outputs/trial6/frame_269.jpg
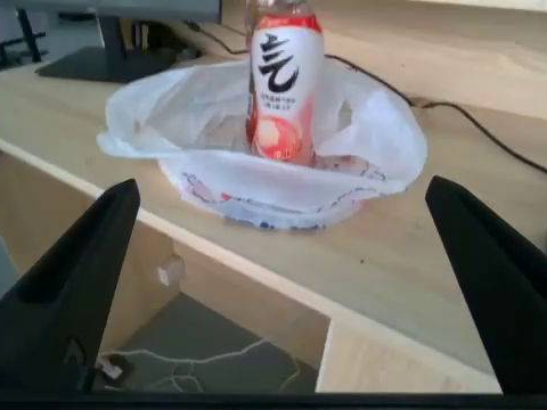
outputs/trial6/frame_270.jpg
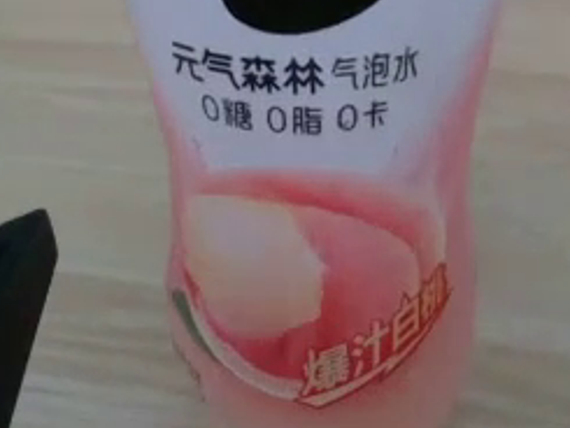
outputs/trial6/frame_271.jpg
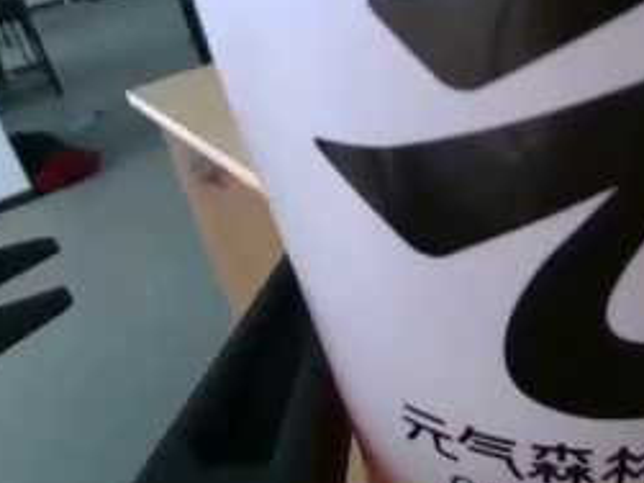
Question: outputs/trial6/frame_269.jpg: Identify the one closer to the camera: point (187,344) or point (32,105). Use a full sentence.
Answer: Comparing how far point (187,344) and point (32,105) are from the camera, the nearer is point (32,105).

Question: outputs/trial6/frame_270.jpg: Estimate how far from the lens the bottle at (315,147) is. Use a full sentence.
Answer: The estimated depth of the bottle at (315,147) from the camera is 10.5 cm.

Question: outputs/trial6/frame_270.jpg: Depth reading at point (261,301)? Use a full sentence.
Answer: Seen from the camera, point (261,301) lies at a depth of 12.6 cm.

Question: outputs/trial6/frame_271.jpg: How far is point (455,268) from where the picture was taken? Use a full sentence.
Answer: The distance between the camera and point (455,268) comes out to 6.5 cm.

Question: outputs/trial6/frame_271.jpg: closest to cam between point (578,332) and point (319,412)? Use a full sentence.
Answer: The nearer to the camera, of point (578,332) and point (319,412), is point (578,332).

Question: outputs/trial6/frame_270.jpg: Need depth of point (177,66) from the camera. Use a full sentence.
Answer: From the look of it, point (177,66) is 10.1 cm from the camera.

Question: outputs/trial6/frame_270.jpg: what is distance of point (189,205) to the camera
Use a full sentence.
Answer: Point (189,205) appears at a camera distance of 12.1 cm.

